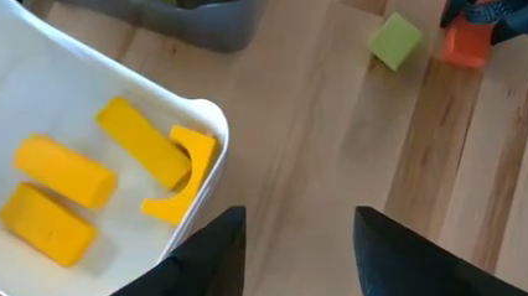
Query: Moving sideways, through which edge could the small green block at column 397, row 37 leave the frame after the shorter trip: right or left?
Result: Right
Query: After spinning the image a half circle, would the small green block at column 397, row 37 lie right or left of centre?
Result: Left
